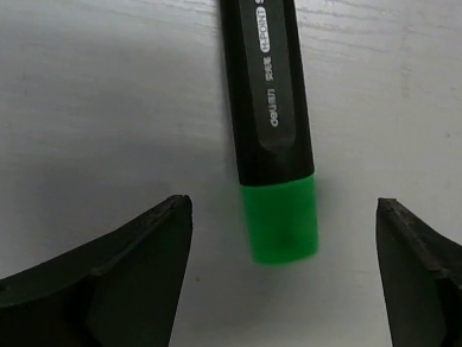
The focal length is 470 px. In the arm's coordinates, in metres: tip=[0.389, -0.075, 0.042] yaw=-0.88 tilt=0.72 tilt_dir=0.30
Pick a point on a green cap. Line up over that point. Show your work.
Green cap: at (279, 210)
Spot straight below the gripper: (270, 194)
Gap right in the image: about 0.003 m
Gap up in the image: about -0.007 m
Image right, in the arm's axes = (cos(yaw), sin(yaw)) = (cos(-0.88), sin(-0.88)) = (0.637, -0.771)
Image up, in the arm's axes = (-sin(yaw), cos(yaw)) = (0.771, 0.637)
Move = gap right * image right + gap up * image up = 0.003 * (0.637, -0.771) + (-0.007) * (0.771, 0.637) = (-0.003, -0.007) m
New position = tip + move = (0.389, -0.075) + (-0.003, -0.007) = (0.386, -0.082) m
Distance to move = sqrt((-0.003)^2 + (-0.007)^2) = 0.008 m
Lined up to begin with (within 0.02 m)? 0.008 < 0.02, so yes
